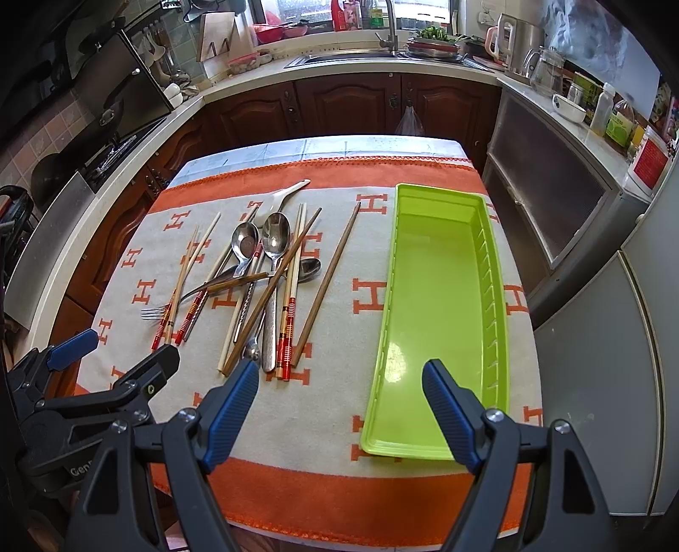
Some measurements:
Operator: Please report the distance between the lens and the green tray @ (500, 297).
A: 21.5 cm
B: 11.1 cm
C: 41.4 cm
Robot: A
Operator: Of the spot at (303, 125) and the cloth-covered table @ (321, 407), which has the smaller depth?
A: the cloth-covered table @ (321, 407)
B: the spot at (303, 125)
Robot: A
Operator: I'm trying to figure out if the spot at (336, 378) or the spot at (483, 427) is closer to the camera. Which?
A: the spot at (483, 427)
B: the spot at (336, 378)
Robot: A
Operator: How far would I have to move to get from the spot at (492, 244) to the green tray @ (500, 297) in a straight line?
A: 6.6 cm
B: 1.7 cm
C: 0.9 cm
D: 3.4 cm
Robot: A
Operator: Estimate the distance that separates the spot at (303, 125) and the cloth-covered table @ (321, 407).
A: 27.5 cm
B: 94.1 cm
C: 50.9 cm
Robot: B
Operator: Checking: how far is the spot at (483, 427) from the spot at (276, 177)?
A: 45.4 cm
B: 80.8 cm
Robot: A
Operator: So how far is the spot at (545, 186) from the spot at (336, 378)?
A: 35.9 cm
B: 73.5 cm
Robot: B
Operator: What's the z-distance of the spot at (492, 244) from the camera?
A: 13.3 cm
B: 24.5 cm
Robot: B
